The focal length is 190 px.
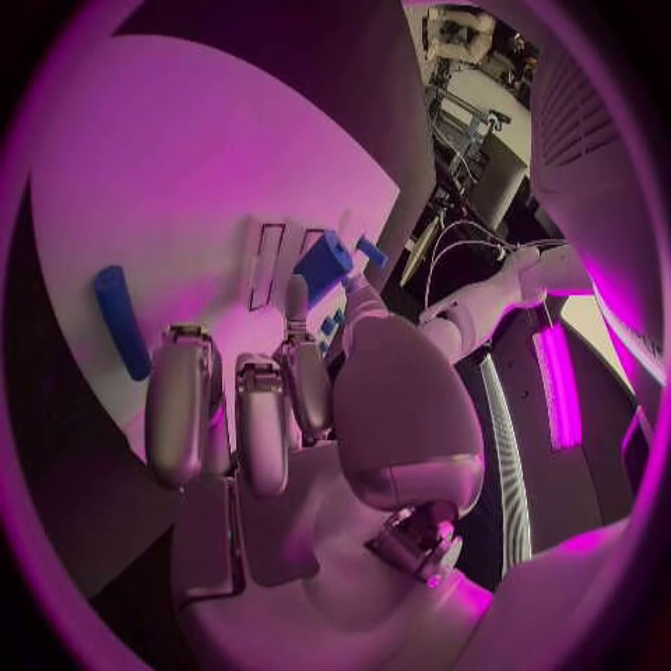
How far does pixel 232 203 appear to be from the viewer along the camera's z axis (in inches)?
3.42

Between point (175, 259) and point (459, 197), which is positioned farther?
point (459, 197)

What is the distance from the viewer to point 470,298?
12.90 inches

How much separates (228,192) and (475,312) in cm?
42.2

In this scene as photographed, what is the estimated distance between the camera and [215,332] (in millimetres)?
126

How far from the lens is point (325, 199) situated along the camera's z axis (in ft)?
0.487

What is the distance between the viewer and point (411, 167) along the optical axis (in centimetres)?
26.7

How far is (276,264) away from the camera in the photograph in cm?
12.7

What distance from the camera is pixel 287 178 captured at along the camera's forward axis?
10.7 centimetres

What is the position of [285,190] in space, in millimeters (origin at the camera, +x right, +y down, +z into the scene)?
(-31, -78, 112)

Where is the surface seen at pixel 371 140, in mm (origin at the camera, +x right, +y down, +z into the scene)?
(39, -155, 148)

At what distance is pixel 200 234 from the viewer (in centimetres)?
8.0

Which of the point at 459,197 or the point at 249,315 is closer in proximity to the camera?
the point at 249,315

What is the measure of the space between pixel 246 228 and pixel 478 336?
0.414m

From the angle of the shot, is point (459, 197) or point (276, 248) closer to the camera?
point (276, 248)

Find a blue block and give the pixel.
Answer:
(323, 264)

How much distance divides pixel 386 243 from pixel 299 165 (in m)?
0.331

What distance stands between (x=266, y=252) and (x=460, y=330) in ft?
1.209
